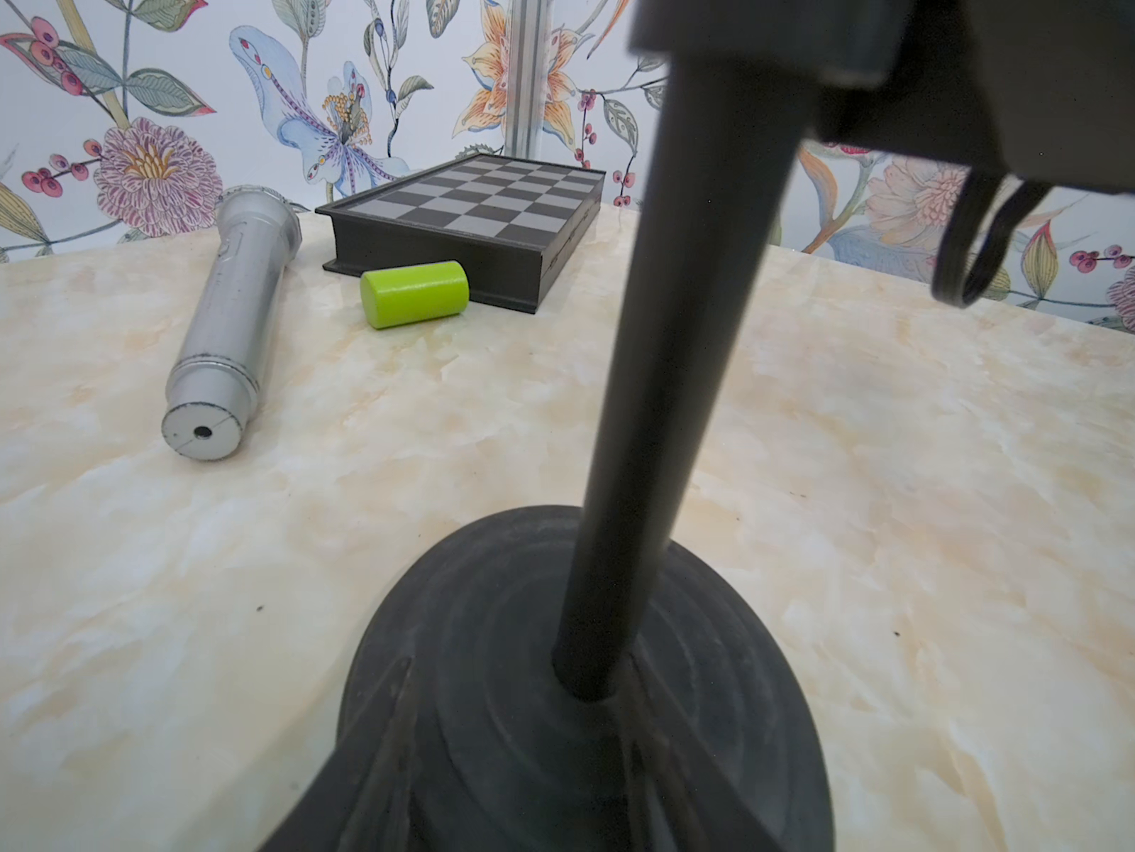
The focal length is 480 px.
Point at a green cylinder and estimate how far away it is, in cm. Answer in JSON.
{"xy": [408, 294], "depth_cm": 26.8}
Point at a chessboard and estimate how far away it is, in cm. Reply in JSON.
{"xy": [497, 214], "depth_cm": 35.7}
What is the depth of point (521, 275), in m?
0.307
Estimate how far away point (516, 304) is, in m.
0.313
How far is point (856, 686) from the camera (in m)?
0.135
